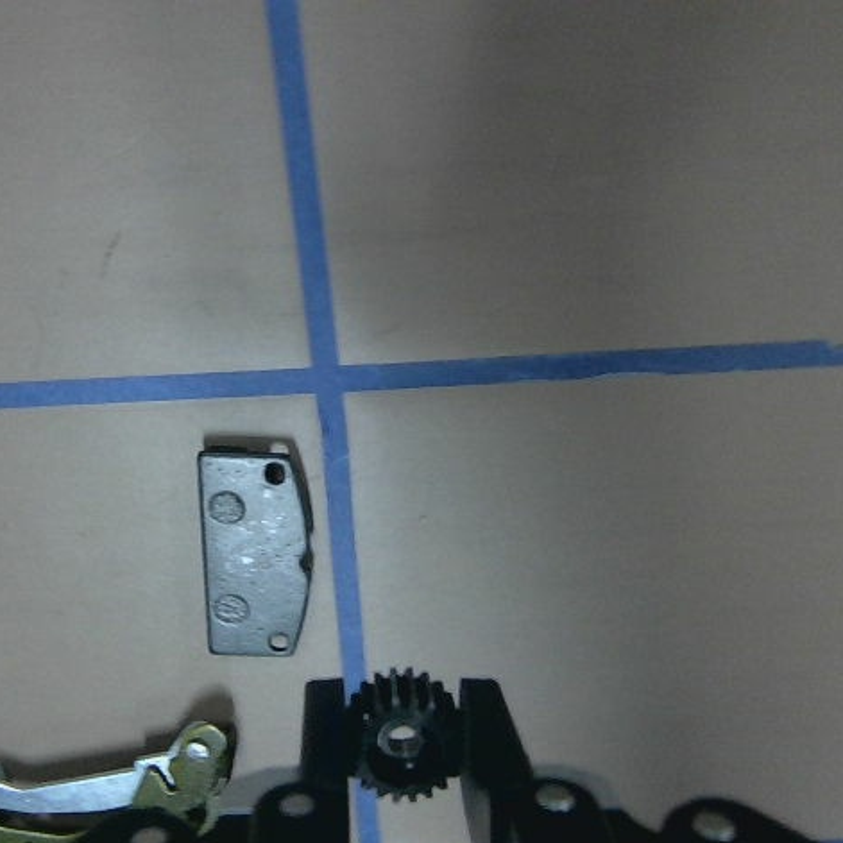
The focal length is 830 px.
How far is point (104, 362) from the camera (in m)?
0.303
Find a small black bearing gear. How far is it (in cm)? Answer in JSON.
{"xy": [401, 715], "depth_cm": 16.3}
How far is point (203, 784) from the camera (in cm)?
34.7
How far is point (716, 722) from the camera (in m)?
0.355
